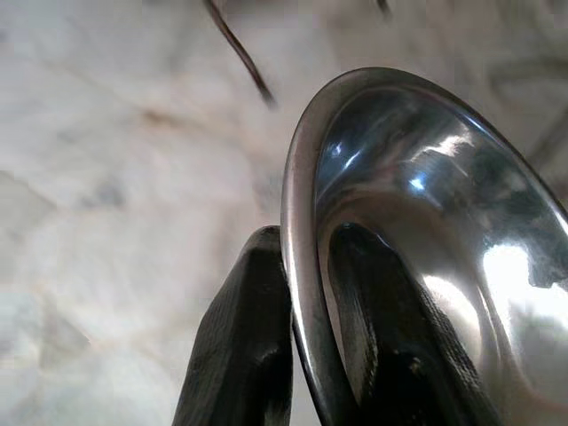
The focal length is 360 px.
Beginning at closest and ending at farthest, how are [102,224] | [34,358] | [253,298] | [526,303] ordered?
[253,298] → [526,303] → [34,358] → [102,224]

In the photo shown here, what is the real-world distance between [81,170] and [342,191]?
91.6 centimetres

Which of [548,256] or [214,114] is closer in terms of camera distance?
[548,256]

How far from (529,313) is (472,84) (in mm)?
923

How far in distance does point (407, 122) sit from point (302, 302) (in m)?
0.109

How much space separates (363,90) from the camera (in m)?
0.115

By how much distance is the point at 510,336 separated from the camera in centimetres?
16.4

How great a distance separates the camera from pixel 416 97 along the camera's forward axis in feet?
0.462

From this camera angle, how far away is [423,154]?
16.6 centimetres

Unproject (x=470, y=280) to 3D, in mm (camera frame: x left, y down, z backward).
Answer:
(-89, 33, -176)

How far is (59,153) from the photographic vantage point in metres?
0.908

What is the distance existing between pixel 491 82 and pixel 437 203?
93.5 cm

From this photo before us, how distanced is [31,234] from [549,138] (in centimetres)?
123.8

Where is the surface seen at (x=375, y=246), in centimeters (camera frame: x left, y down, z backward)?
(-1.9, 0.7, -7.8)

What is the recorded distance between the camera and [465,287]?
173 millimetres

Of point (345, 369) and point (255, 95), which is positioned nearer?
point (345, 369)

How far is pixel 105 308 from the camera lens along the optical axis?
75.3cm

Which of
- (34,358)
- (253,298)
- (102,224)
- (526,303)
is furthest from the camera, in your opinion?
(102,224)

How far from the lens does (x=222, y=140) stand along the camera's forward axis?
0.898 meters

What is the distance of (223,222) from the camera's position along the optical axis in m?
0.817

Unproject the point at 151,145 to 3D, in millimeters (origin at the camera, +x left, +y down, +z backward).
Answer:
(342, -168, -901)

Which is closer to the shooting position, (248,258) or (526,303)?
(248,258)

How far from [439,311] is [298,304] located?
0.026 metres
